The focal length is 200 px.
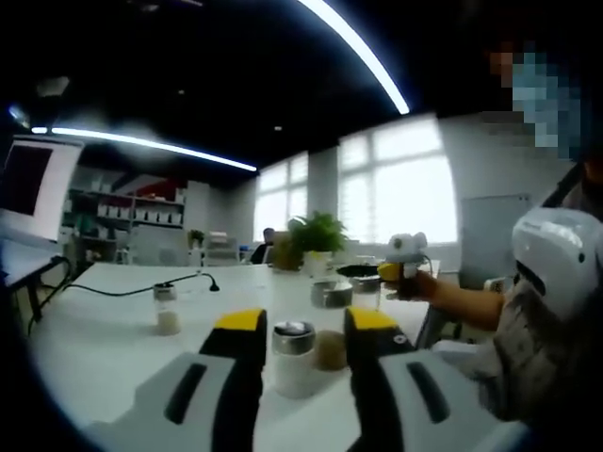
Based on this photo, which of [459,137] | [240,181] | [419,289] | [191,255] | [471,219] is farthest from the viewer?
[240,181]

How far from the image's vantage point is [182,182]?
181.31 inches

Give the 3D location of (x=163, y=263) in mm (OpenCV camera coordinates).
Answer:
(-1095, 305, 1189)

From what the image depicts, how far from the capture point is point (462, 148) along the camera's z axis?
5.906 ft

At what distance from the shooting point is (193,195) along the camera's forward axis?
15.678ft

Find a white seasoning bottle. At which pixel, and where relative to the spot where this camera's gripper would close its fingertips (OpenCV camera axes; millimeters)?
[294,363], offset (-10, 90, 37)

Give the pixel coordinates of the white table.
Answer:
(104,348)

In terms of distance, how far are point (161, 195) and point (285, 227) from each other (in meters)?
3.491

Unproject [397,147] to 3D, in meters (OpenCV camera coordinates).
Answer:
(1.289, -1.085, 2.460)

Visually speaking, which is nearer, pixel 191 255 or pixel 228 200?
pixel 191 255

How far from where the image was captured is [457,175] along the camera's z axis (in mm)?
1867

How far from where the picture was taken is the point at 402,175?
239.7cm

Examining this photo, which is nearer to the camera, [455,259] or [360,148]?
[455,259]

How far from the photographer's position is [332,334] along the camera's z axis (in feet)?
0.705

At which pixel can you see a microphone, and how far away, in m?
[214,284], 0.595 m

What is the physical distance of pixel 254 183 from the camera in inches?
189.86

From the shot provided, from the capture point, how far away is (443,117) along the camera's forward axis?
1954 mm

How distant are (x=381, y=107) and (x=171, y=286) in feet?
10.747

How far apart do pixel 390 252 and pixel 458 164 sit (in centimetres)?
239.9

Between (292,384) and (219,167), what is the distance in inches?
215.62
